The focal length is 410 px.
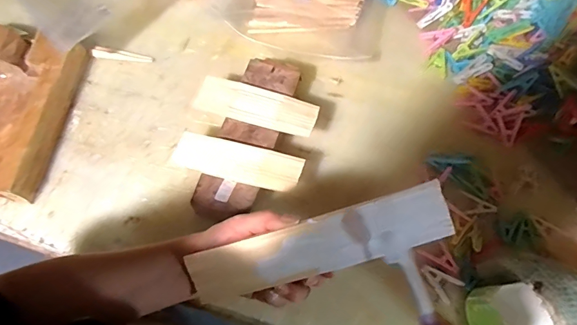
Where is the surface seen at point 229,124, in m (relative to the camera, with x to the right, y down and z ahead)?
(-0.087, -0.054, 0.592)

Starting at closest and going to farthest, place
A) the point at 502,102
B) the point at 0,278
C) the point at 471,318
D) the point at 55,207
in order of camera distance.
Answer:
the point at 0,278
the point at 471,318
the point at 55,207
the point at 502,102

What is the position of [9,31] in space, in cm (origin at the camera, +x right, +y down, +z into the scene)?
(-45.9, -21.7, 64.4)

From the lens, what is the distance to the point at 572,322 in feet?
1.54

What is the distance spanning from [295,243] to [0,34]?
23.97 inches

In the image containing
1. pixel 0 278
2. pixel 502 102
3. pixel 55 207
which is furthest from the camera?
pixel 502 102

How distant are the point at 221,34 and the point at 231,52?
33 millimetres

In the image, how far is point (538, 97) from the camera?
2.221 ft

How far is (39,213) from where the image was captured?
58.5 cm

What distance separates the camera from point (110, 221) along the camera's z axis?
0.59 m

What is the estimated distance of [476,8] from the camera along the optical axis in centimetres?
70.9

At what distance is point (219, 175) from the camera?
0.56 m

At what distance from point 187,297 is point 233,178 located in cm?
19.4

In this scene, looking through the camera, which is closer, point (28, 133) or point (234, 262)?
point (234, 262)

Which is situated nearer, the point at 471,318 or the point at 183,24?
the point at 471,318

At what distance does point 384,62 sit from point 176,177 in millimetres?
393

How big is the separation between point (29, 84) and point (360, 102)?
21.59 inches

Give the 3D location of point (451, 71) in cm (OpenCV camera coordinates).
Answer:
(26.1, -14.6, 69.9)

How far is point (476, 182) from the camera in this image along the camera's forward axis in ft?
2.06

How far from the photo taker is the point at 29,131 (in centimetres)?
56.8

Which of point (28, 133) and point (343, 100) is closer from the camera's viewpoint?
point (28, 133)

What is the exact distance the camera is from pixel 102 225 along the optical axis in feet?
1.92

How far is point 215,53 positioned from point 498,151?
0.48 metres
